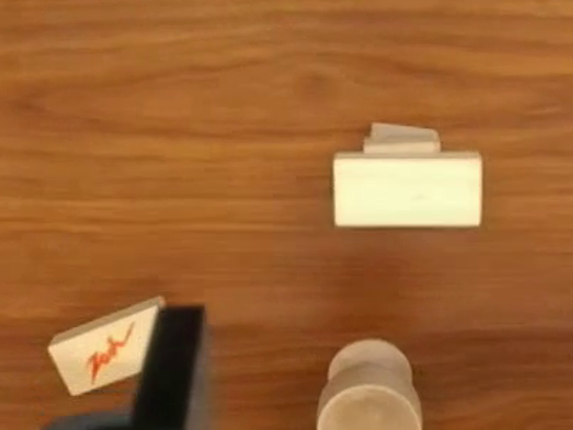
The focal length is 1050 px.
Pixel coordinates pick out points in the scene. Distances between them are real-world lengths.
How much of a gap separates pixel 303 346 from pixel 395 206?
117mm

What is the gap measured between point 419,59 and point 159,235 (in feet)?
0.496

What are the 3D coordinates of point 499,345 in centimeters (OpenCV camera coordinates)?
(10.4, 6.4, 51.0)

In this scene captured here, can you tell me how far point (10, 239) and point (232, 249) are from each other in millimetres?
110

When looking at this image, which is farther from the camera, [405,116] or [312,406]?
[312,406]

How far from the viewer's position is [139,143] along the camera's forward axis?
19.70 inches

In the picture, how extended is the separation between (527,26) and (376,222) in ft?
0.379

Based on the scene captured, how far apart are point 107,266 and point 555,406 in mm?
232

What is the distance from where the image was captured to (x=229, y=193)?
1.649ft

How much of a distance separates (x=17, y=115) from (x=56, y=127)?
19mm

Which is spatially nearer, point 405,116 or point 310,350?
point 405,116

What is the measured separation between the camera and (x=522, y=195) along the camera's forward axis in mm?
487

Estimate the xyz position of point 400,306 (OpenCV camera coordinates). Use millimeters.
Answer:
(56, 45, 509)

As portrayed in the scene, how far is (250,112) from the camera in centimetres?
49.0

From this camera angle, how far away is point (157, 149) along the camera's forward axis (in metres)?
0.500

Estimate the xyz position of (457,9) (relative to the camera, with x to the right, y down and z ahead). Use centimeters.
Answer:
(7.7, -9.2, 46.6)

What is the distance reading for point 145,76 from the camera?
491 millimetres

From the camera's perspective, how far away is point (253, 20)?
478mm

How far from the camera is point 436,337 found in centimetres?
51.2

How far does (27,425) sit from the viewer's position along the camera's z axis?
0.552 m
